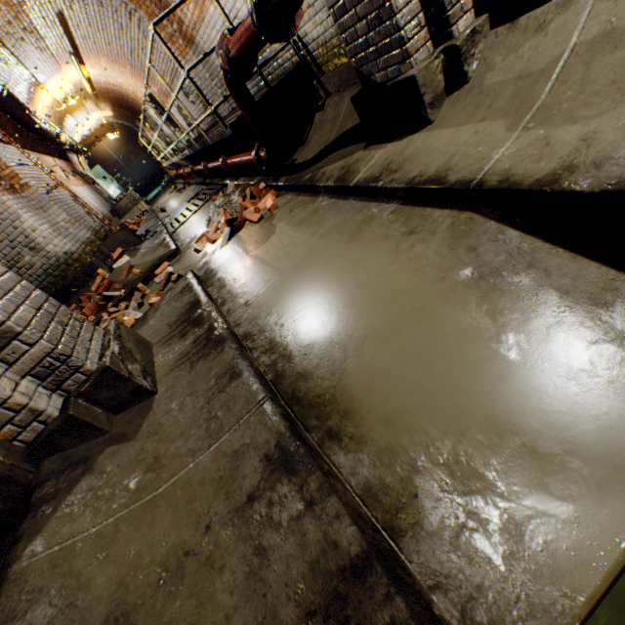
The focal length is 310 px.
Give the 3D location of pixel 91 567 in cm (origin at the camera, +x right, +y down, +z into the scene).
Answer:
(-94, 108, 132)

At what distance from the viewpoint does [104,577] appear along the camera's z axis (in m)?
1.28

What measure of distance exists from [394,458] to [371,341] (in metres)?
0.60

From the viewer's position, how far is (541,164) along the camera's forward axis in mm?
1614

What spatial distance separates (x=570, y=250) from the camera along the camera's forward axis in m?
1.52

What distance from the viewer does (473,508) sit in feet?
3.83

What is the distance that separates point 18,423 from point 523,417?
268cm

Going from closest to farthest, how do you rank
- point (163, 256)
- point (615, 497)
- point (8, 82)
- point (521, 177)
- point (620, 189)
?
point (615, 497) < point (620, 189) < point (521, 177) < point (163, 256) < point (8, 82)

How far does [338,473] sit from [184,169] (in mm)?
11833

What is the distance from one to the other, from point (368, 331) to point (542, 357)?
0.80m

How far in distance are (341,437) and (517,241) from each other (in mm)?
1374

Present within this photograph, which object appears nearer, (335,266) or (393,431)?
(393,431)

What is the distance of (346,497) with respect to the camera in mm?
1230

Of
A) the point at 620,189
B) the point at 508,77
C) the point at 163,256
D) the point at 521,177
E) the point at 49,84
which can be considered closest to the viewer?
the point at 620,189

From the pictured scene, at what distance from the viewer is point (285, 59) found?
459cm

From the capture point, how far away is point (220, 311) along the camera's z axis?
2908 millimetres

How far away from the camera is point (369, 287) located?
77.9 inches

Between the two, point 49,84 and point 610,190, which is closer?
point 610,190

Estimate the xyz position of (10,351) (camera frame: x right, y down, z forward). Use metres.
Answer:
(-1.79, 0.23, 1.85)

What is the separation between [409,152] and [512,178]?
1.08m

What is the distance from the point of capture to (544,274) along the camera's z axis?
1511mm

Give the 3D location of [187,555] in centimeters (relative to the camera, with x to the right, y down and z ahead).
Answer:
(-50, 97, 125)
